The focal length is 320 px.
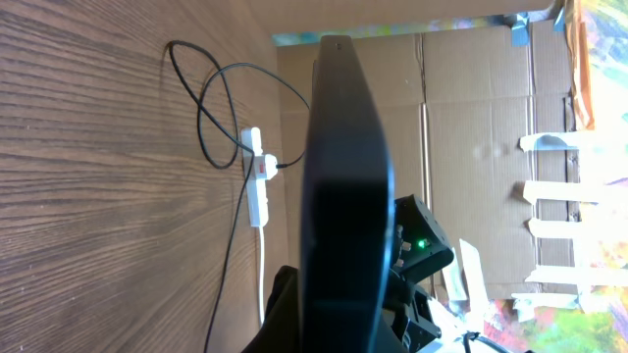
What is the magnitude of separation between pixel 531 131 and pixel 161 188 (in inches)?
38.67

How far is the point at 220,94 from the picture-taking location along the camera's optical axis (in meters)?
0.54

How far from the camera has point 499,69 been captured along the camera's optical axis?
91.7cm

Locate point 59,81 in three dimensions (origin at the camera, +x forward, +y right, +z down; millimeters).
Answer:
(242, -196, -73)

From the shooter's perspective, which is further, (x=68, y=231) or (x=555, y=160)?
(x=555, y=160)

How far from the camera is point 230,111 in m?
0.58

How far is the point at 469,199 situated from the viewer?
3.101 feet

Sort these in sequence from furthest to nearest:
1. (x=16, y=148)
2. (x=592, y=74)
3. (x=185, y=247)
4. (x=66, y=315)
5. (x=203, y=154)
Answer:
(x=592, y=74) > (x=203, y=154) > (x=185, y=247) > (x=66, y=315) > (x=16, y=148)

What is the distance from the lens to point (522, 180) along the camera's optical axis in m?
0.92

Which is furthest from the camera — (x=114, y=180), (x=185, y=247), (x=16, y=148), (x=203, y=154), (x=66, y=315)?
(x=203, y=154)

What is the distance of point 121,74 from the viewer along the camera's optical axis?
0.31 metres

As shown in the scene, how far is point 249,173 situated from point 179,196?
241 millimetres

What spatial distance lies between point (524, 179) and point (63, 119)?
3.458 ft

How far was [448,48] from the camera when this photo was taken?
0.93 m

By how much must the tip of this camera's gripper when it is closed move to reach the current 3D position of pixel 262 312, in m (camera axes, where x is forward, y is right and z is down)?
(0.604, -0.114, 0.264)

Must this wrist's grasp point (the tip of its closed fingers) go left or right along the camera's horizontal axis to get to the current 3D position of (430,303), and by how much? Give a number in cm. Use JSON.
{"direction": "right", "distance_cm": 12.6}

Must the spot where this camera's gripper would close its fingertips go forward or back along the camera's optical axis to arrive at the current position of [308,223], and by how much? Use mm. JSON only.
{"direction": "back", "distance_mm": 47}

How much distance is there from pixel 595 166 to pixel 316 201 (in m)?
1.16

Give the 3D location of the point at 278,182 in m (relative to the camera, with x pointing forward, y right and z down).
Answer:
(0.910, -0.105, 0.017)

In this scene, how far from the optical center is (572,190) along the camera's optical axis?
2.971 ft

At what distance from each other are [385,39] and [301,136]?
0.39m

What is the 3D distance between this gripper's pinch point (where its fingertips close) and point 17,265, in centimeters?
22.3

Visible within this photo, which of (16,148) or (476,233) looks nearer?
(16,148)

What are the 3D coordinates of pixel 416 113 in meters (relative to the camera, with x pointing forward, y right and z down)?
(0.952, 0.304, -0.191)

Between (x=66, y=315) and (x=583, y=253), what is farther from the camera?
(x=583, y=253)

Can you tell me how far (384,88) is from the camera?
963 mm

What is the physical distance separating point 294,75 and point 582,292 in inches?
42.08
